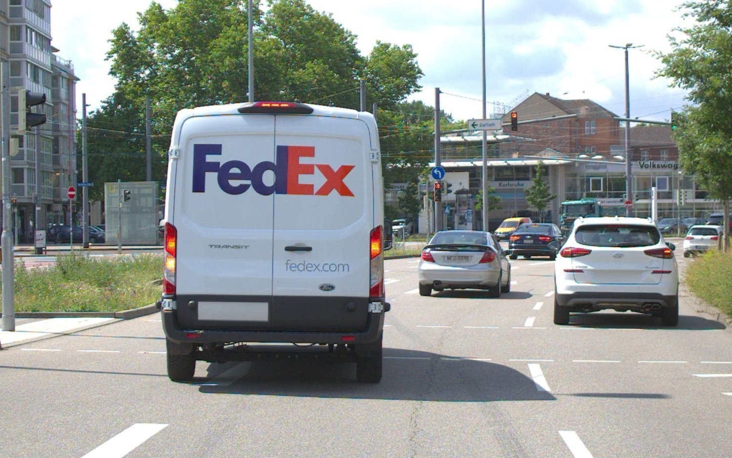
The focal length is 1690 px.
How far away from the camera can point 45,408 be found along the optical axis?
13364mm

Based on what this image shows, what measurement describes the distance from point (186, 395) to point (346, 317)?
1.56m

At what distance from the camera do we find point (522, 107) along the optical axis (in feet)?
242

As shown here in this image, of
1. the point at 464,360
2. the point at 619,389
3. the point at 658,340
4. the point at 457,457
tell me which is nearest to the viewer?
the point at 457,457

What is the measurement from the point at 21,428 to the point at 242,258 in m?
2.81

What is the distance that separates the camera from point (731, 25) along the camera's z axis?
30.3m

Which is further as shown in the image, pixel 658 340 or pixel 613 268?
pixel 613 268

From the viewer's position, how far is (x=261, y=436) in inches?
469

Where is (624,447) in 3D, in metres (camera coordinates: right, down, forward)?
(1.77, 1.48, 11.55)

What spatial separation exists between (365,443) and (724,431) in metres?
2.82

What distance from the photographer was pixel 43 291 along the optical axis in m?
27.1

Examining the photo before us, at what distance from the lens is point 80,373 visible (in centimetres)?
1653

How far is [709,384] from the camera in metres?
16.2

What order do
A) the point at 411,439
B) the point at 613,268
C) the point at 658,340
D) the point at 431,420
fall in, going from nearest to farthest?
the point at 411,439 → the point at 431,420 → the point at 658,340 → the point at 613,268

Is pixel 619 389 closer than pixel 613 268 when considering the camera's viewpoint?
Yes

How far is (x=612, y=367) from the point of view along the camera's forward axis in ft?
59.3

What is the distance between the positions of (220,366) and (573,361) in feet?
16.5

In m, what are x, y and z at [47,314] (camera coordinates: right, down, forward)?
(-4.77, 1.27, 25.20)

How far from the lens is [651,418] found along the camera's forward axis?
43.6 ft

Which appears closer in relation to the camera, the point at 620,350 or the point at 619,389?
the point at 619,389

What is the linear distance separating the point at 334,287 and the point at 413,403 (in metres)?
1.18

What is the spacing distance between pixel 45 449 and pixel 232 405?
282cm

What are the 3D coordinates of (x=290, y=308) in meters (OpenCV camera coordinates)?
(-0.64, 0.66, 14.27)
